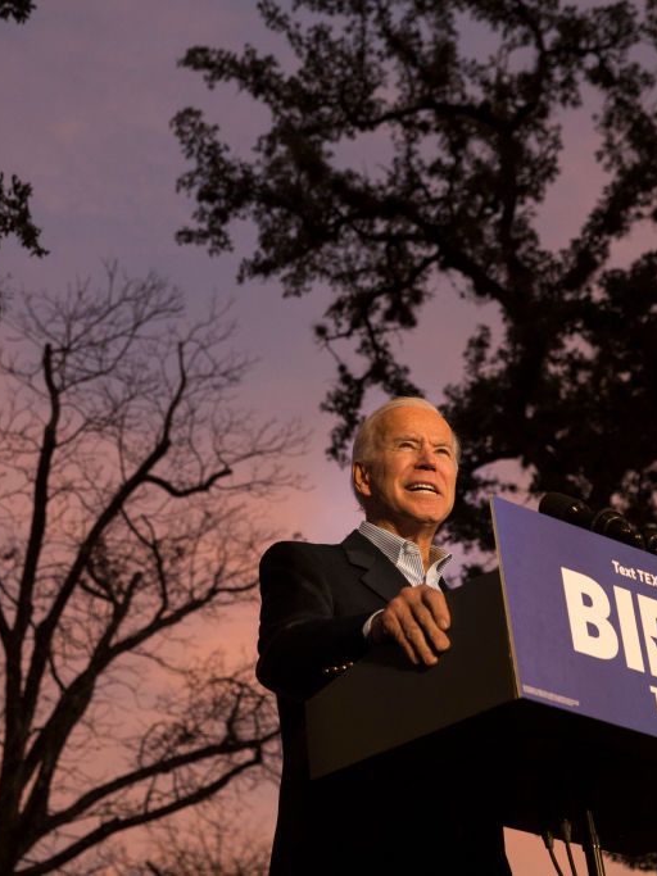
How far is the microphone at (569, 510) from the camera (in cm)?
219.2
